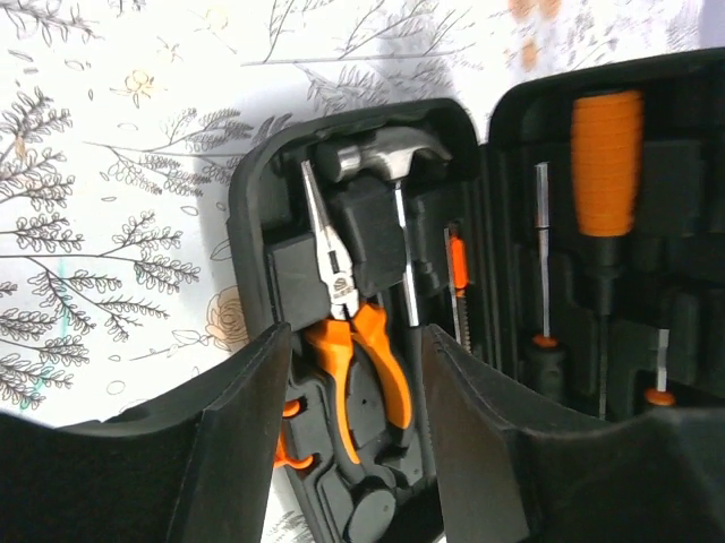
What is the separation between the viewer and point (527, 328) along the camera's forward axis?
0.26m

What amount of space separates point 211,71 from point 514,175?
0.512ft

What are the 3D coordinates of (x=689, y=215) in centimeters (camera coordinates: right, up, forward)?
(12.9, 2.5, 17.4)

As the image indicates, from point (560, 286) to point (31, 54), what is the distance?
0.24 meters

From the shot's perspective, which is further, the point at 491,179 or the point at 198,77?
the point at 491,179

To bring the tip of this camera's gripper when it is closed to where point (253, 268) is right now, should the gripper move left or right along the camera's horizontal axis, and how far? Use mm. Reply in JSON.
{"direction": "left", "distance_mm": 40}

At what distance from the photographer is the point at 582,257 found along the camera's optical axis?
21.6cm

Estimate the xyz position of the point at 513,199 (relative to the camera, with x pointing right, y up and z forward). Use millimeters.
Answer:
(80, 42, 238)

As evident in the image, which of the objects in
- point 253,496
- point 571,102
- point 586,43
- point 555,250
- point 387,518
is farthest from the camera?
point 586,43

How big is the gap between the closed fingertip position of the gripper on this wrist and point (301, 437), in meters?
0.07

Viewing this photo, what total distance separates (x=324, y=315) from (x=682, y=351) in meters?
0.16

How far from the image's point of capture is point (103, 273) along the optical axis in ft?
0.53

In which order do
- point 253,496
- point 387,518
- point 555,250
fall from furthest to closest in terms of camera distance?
point 387,518
point 555,250
point 253,496

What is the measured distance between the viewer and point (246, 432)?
9.7 centimetres

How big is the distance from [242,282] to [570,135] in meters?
0.17

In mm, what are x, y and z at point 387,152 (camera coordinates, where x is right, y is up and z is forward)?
(10, 58, 205)

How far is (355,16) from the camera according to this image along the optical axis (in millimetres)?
214

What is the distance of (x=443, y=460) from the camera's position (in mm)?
116

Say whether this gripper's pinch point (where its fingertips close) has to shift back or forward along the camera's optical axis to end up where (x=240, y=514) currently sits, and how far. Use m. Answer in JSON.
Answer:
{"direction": "back", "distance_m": 0.057}

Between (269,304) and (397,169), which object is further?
(397,169)

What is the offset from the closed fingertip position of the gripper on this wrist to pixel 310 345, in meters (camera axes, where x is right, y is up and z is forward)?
(-0.021, -0.013, 0.052)

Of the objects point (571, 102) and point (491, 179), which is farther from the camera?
point (491, 179)

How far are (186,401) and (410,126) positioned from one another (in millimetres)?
173

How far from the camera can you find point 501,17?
28.8cm

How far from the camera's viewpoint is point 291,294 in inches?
7.19

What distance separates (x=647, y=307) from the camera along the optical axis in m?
0.20

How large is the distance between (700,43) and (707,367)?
0.56m
